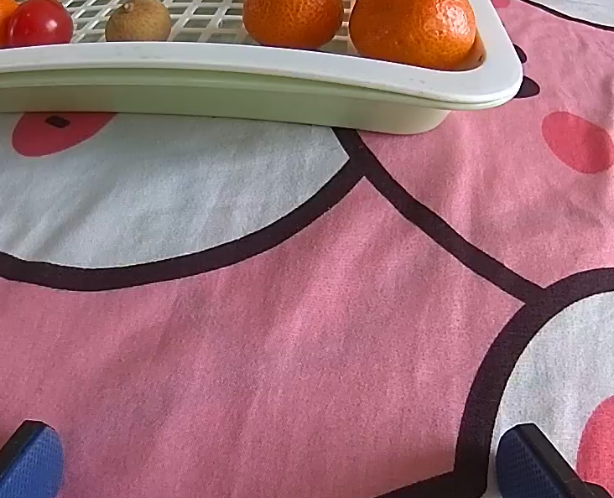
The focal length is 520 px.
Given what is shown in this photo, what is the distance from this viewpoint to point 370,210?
0.158 meters

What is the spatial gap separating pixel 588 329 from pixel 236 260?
105 millimetres

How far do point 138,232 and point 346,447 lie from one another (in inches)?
3.38

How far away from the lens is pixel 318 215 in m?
0.156

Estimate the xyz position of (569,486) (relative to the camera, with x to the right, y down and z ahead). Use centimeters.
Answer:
(4.9, 4.2, 7.9)

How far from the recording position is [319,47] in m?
0.189

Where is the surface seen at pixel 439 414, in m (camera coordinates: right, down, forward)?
(0.032, 0.039, 0.117)

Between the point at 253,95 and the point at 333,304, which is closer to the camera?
the point at 333,304

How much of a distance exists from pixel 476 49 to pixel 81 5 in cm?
20.5

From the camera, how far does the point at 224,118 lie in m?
0.183

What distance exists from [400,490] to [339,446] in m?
0.017

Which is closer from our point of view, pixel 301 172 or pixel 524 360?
pixel 524 360

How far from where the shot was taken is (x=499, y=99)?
0.146 metres

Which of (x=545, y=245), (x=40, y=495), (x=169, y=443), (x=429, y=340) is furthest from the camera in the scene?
(x=545, y=245)

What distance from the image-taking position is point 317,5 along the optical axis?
17.4 cm

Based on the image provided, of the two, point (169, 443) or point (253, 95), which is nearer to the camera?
point (169, 443)

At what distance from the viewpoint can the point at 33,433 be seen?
92mm

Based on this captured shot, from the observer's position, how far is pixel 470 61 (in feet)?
0.543

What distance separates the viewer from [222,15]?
22.1 centimetres

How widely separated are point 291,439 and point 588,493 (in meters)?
0.066

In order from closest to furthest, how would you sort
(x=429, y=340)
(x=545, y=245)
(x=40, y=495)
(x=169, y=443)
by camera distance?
1. (x=40, y=495)
2. (x=169, y=443)
3. (x=429, y=340)
4. (x=545, y=245)

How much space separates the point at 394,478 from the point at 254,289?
0.200ft

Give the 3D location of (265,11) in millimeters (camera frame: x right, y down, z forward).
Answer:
(-14, -88, 175)
